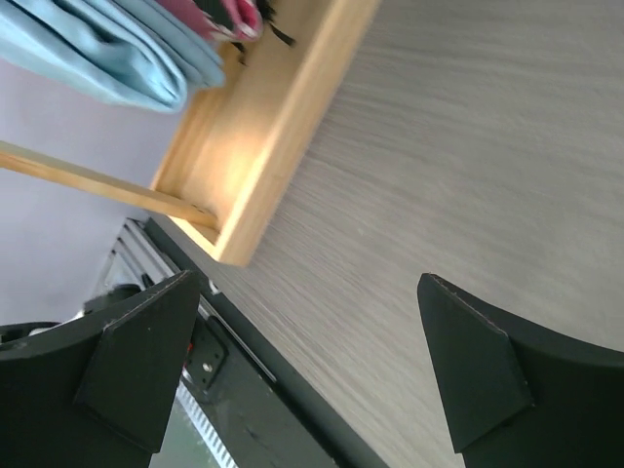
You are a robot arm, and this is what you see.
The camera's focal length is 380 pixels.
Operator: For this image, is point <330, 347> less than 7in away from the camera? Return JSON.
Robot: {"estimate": false}
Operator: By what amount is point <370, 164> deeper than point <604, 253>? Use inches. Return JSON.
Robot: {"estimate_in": 5.9}
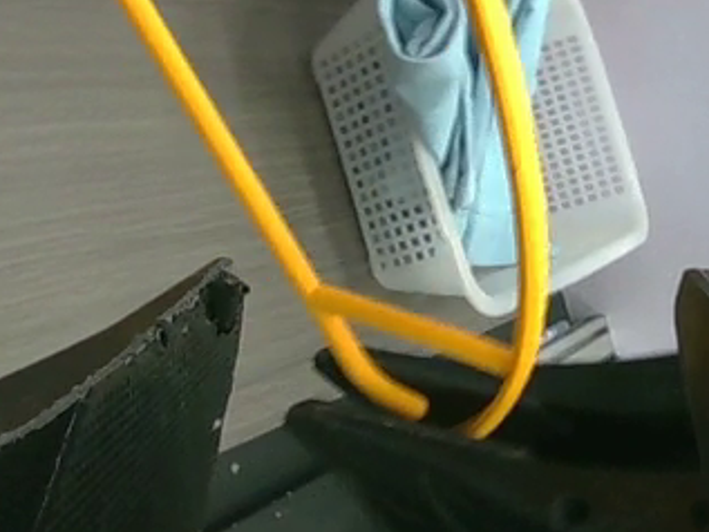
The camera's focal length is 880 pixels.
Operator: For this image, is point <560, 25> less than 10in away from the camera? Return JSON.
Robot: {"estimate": false}
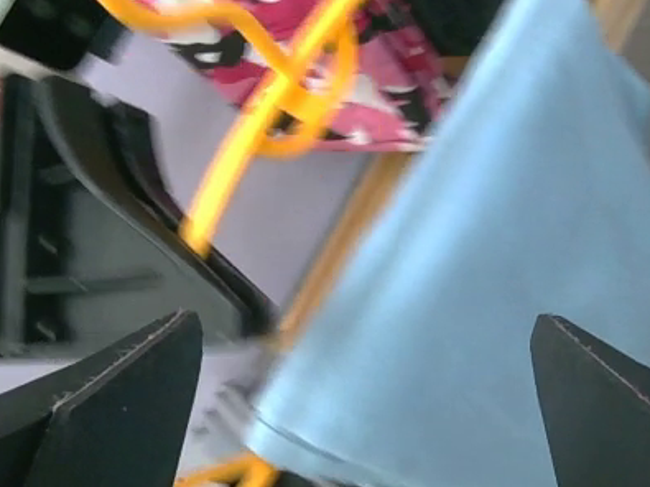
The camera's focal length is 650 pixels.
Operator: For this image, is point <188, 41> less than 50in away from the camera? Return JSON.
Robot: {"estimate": true}
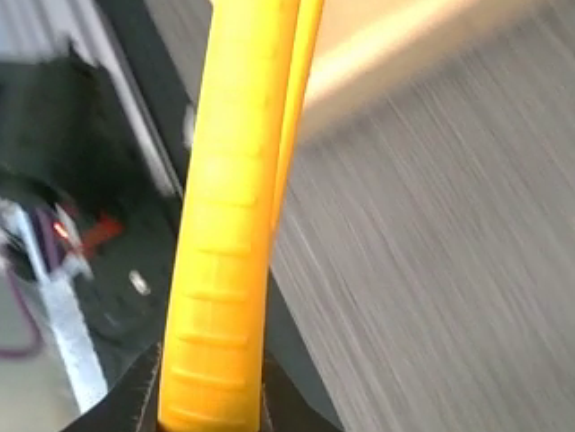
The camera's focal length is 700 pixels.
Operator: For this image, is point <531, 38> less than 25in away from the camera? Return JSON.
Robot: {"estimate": true}
